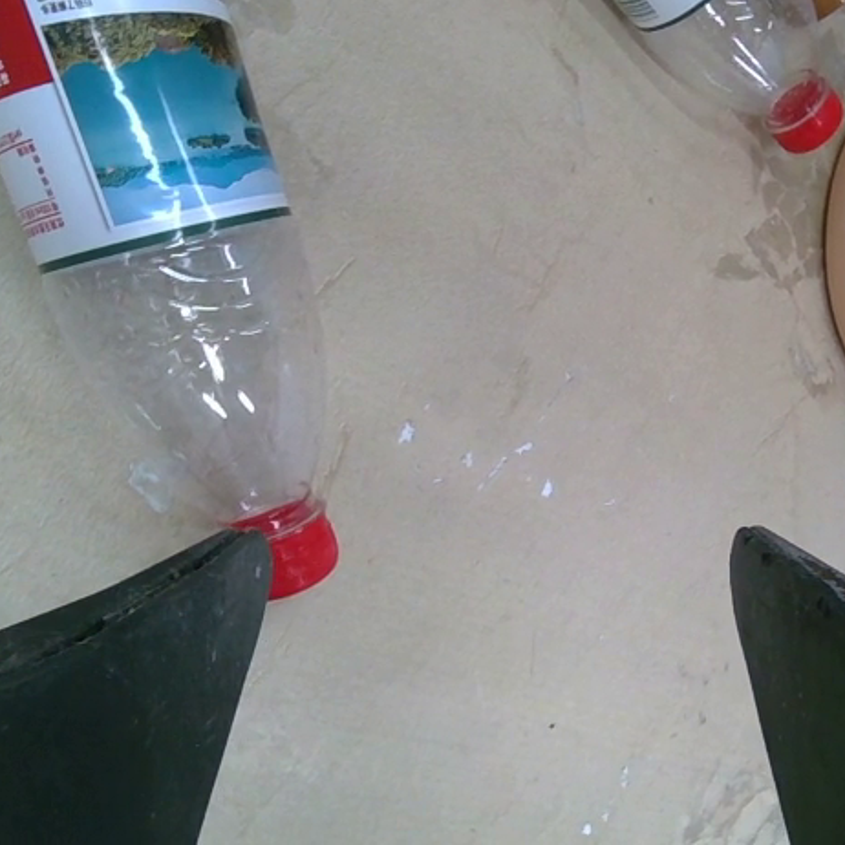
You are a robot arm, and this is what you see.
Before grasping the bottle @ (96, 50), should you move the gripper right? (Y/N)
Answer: N
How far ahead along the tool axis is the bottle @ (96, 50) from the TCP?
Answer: About 8.9 cm along the axis.
